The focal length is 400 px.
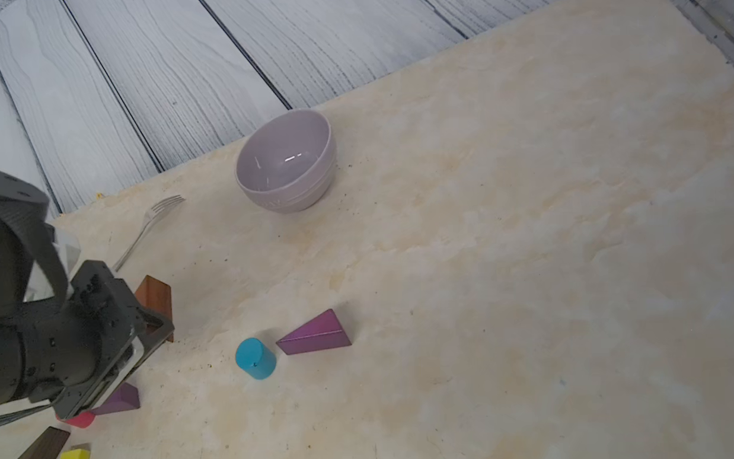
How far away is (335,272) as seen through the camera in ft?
1.308

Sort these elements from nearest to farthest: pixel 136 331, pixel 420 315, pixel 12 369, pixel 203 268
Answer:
pixel 12 369 < pixel 136 331 < pixel 420 315 < pixel 203 268

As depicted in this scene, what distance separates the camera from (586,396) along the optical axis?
292 mm

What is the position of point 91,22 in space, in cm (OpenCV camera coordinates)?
(-36.0, -25.3, 50.3)

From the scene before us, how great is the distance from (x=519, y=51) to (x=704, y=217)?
0.797ft

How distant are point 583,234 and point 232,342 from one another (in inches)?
12.56

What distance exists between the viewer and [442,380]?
0.316 metres

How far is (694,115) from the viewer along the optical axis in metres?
0.403

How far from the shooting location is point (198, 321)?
40.6 cm

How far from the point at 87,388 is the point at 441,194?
0.347 meters

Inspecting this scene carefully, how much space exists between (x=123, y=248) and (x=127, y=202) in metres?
0.092

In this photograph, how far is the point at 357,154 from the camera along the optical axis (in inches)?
19.11

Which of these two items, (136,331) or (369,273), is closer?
(136,331)

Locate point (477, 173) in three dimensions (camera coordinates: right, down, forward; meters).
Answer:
(0.100, -0.045, 0.424)

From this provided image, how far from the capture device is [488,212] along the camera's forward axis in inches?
15.59

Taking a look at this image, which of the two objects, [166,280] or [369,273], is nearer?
[369,273]

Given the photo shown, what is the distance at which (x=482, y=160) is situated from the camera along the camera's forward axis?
432 mm

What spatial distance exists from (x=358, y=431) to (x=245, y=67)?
46.4 cm

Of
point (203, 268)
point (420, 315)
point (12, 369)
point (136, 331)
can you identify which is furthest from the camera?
point (203, 268)

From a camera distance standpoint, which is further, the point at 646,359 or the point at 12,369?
the point at 646,359

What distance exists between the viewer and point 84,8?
0.494 m

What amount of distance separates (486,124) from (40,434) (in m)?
0.559

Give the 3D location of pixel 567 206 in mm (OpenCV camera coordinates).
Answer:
(160, -14, 381)
